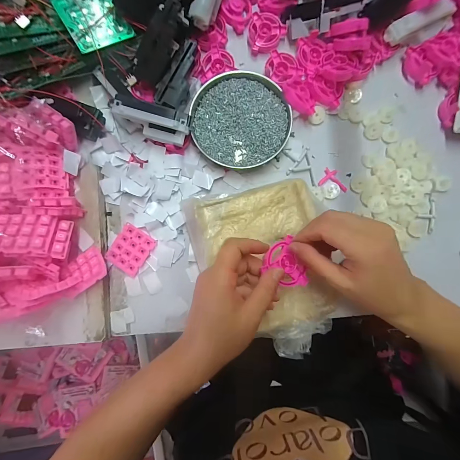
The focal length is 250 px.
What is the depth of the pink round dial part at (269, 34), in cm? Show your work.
Edge pixels: (266, 12), (266, 53)
Physical size ≈ 6.0 cm
Apparent size = 53 - 12 = 41 px
Depth = focal length · physical size / apparent size = 250 · 6.0 / 41 = 36.6 cm
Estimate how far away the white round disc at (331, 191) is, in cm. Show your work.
Edge pixels: (329, 180), (329, 199)
Physical size ≈ 2.7 cm
Apparent size = 199 - 180 = 19 px
Depth = focal length · physical size / apparent size = 250 · 2.7 / 19 = 35.5 cm
